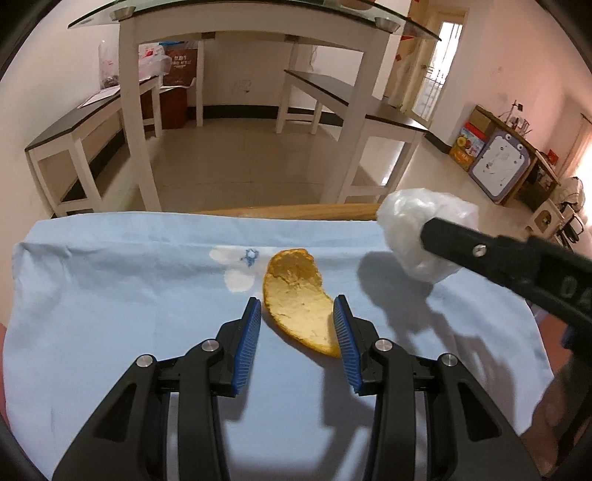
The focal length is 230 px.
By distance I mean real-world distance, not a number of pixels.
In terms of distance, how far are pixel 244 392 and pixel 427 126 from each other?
10.308ft

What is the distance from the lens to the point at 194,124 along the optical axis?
136.5cm

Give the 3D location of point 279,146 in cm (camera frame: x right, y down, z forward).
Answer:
(-10.7, -59.0, 128.8)

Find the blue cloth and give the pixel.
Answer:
(111, 281)

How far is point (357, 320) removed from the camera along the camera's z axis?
9.4cm

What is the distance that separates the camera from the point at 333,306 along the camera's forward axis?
12.9 cm

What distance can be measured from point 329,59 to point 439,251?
1.773m

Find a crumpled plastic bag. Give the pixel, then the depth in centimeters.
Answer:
(410,222), 11.4 centimeters

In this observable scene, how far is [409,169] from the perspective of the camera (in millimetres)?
1502

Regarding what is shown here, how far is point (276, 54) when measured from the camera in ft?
3.875

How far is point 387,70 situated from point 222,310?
2.052 metres

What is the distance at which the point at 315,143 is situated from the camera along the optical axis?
4.603ft

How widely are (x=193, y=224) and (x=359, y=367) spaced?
0.132 metres

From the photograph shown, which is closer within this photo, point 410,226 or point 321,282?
point 410,226

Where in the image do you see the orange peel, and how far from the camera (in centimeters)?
[299, 294], 12.9 centimeters

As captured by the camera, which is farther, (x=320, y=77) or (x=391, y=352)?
(x=320, y=77)

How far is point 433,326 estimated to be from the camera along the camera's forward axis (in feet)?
0.450

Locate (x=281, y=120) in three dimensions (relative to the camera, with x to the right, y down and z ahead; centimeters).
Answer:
(-10.3, -82.1, 135.7)

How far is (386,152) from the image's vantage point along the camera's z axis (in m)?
1.565

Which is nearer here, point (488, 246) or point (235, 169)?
point (488, 246)
